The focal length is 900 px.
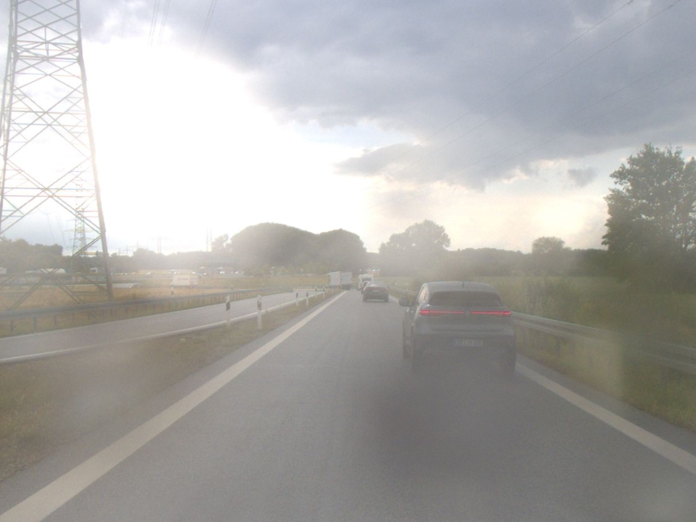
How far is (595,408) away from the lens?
36.4 ft

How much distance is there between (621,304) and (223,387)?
1701 cm

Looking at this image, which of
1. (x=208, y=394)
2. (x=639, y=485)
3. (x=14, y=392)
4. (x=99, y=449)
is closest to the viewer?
(x=639, y=485)

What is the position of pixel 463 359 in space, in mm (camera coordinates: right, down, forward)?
(1811, 1476, 14044)

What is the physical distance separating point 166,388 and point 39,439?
4.25 m

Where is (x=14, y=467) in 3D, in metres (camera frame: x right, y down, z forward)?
(-2.85, 1.68, 7.67)

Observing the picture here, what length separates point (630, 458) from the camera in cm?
796

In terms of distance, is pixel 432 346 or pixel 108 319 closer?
pixel 432 346

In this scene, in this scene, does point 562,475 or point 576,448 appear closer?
point 562,475

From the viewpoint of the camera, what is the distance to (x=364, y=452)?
805 cm

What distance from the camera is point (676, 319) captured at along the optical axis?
730 inches

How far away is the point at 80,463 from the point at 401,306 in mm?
7656

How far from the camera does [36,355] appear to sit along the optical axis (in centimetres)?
1836

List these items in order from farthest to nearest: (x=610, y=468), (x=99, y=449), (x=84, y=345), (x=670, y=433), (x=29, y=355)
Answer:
(x=84, y=345)
(x=29, y=355)
(x=670, y=433)
(x=99, y=449)
(x=610, y=468)

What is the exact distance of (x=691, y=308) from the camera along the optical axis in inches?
703

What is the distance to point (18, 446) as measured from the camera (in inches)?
334

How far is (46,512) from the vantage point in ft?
19.5

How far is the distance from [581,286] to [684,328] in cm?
1110

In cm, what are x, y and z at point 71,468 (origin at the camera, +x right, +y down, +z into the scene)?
(-220, 158, 715)

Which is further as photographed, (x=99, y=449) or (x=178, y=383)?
(x=178, y=383)

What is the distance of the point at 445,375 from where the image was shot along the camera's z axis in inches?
554

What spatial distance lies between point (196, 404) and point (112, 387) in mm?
2929

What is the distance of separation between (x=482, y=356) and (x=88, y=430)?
6700mm
